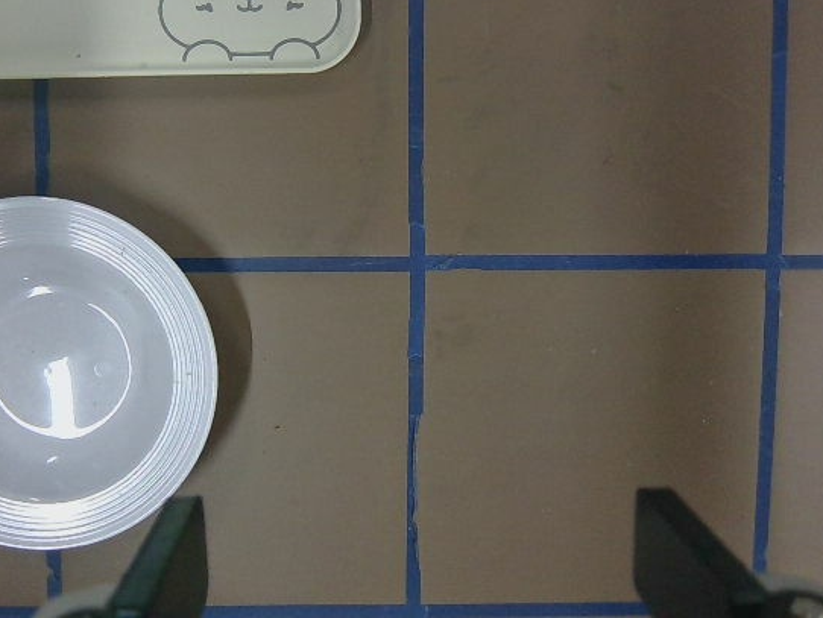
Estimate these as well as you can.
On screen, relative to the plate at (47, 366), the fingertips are lower.
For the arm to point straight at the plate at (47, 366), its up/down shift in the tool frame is 5.2 cm down.
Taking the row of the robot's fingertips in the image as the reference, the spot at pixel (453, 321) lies above it.
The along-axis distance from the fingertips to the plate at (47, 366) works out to 30.5 cm.
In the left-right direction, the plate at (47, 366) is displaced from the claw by 22.3 cm to the left.
